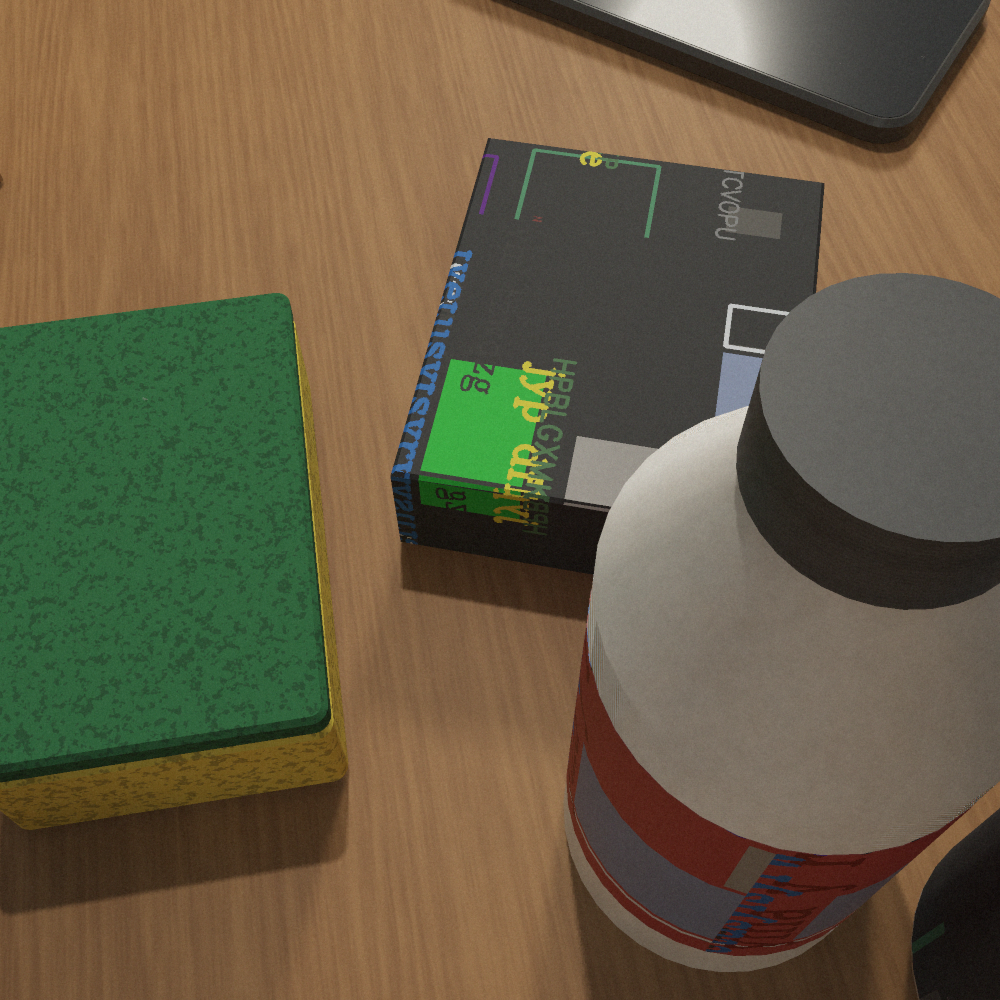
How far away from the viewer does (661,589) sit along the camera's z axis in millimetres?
130

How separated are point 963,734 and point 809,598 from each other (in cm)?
2.4

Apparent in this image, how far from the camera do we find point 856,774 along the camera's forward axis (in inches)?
4.88

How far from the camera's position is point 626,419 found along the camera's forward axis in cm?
23.0

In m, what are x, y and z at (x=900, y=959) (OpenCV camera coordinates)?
(0.069, 0.079, 0.204)

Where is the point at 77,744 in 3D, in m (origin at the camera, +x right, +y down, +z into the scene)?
(-0.068, 0.039, 0.191)

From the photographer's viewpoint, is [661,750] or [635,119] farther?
[635,119]

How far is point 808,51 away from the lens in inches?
12.32

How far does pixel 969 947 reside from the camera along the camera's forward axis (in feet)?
0.573

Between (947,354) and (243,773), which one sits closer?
(947,354)

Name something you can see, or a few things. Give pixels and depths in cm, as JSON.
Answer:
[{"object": "box", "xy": [589, 339], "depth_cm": 24.0}]

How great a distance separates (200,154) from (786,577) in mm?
237

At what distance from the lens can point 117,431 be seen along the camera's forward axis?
0.222 metres

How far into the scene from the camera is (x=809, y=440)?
0.106 metres

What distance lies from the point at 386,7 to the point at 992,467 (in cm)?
27.9

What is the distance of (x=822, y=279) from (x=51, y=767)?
199 millimetres

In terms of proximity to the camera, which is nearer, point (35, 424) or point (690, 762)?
point (690, 762)

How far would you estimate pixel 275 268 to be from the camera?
0.286m
